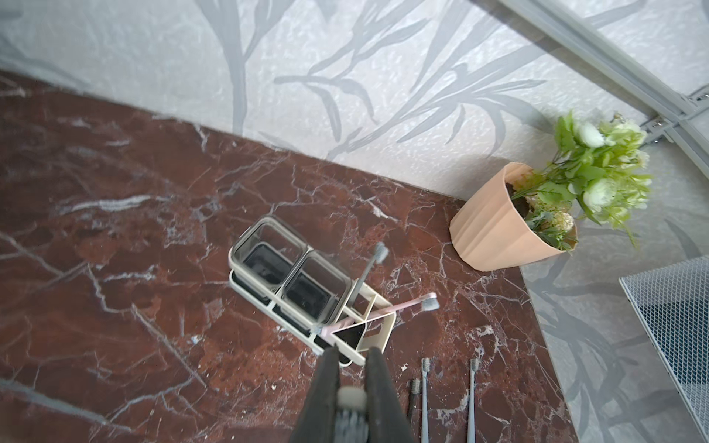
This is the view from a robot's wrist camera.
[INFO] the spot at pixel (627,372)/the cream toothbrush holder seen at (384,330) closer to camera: The cream toothbrush holder seen at (384,330)
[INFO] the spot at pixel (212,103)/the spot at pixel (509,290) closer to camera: The spot at pixel (212,103)
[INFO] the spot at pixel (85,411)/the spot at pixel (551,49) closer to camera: The spot at pixel (85,411)
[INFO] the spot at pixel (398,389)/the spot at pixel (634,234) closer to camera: The spot at pixel (398,389)
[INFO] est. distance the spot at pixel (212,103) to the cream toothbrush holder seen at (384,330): 48.8 centimetres
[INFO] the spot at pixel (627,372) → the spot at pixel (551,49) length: 62.4 centimetres
